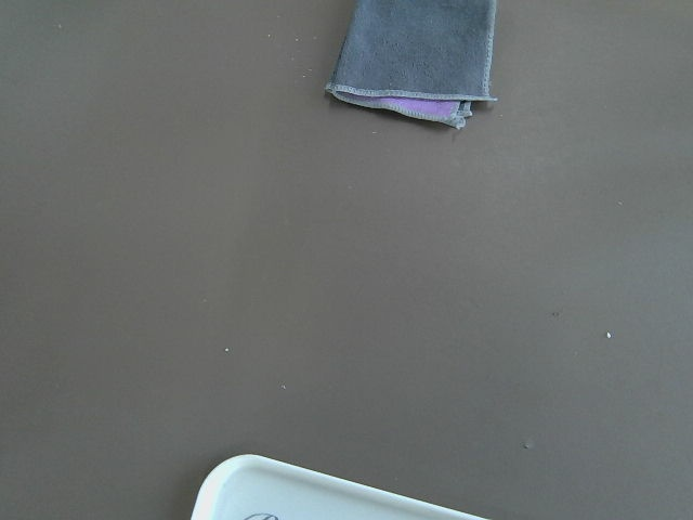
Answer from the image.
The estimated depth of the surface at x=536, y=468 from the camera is 0.33 metres.
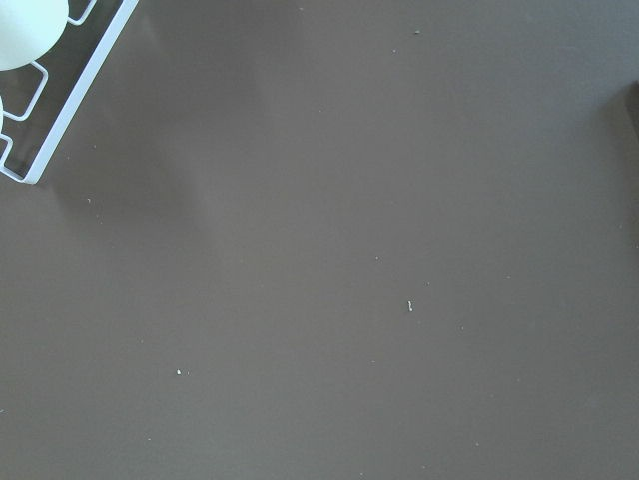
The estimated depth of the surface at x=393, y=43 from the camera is 0.35 metres.
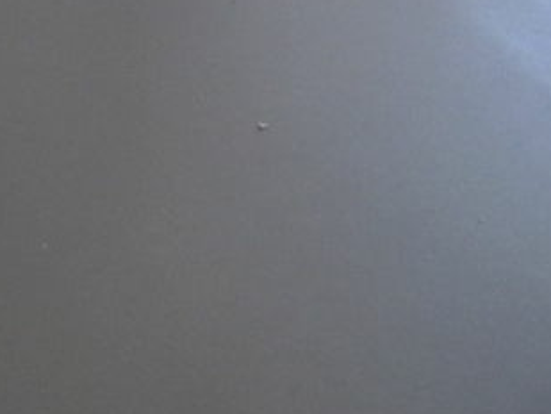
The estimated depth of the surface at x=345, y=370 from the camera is 0.28 metres.
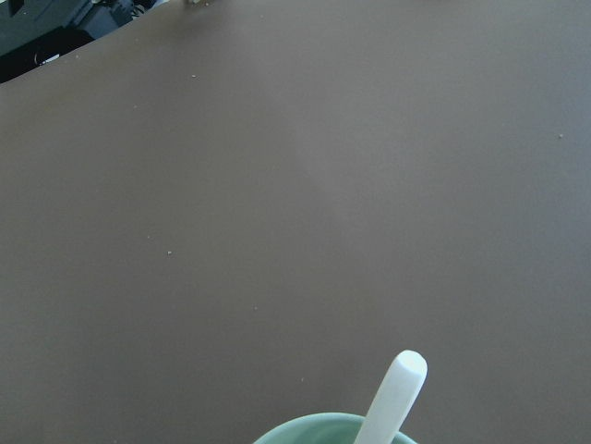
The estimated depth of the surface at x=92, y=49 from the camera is 0.54 metres.
